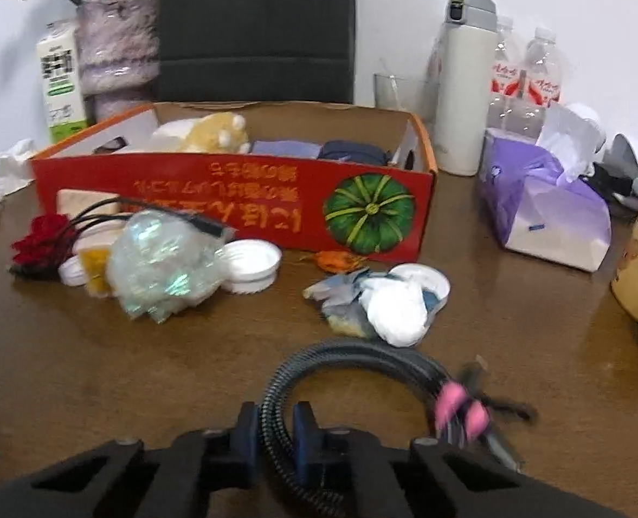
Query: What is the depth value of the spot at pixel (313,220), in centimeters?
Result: about 26.9 centimeters
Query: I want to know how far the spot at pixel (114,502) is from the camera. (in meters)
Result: about 0.057 meters
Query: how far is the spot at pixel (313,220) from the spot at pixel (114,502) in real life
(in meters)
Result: about 0.225 meters
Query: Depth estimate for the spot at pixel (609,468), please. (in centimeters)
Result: about 14.3 centimeters
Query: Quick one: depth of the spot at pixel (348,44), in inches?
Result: about 16.9 inches
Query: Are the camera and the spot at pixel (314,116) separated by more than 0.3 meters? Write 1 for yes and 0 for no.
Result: 1
